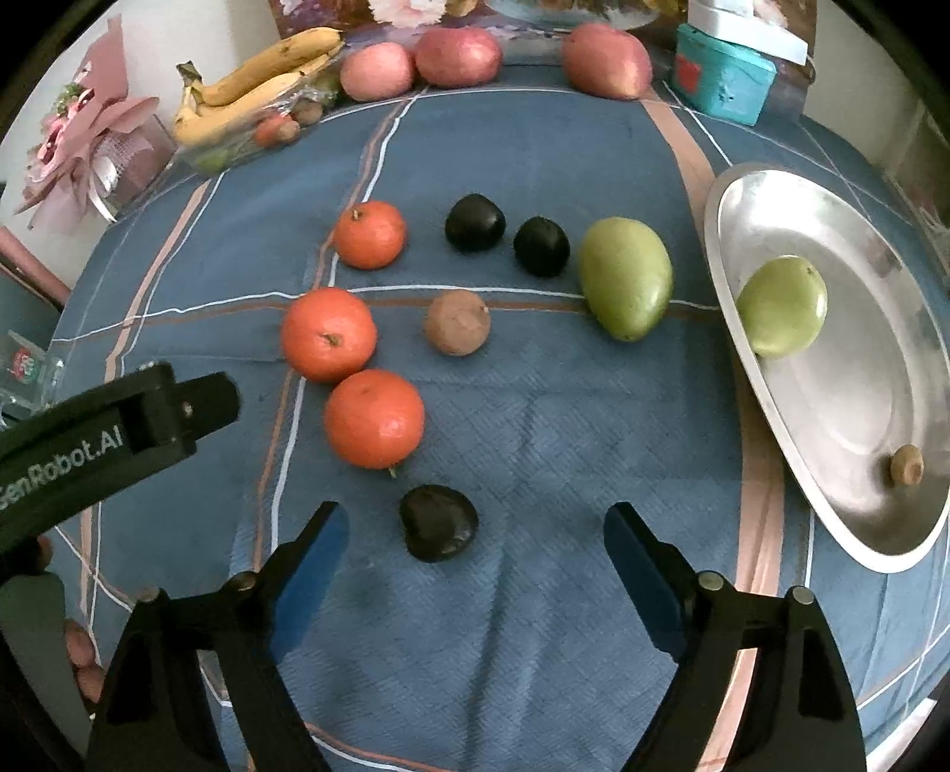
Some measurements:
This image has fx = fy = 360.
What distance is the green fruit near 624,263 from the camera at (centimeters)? approximately 11.5 cm
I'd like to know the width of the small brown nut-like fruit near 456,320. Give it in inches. approximately 0.9 in
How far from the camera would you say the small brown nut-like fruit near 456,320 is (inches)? approximately 5.0 in
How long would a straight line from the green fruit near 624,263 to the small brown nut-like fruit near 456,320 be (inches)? approximately 2.5 in
